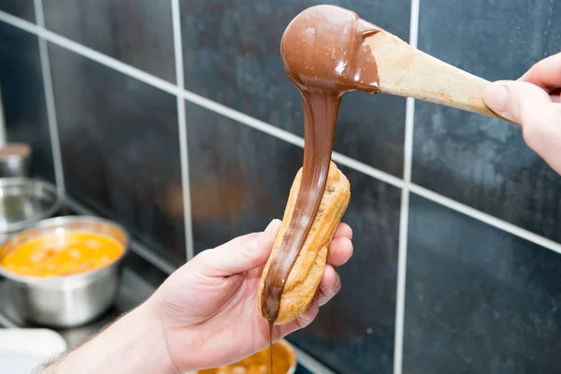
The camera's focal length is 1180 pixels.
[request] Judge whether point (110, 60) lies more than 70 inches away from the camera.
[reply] no
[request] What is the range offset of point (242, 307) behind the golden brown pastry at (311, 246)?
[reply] 6.9 inches
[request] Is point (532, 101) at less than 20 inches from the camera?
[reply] no
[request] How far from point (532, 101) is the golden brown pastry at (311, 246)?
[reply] 9.1 inches
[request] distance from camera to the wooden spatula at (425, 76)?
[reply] 34.7 inches
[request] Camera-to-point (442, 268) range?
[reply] 43.7 inches
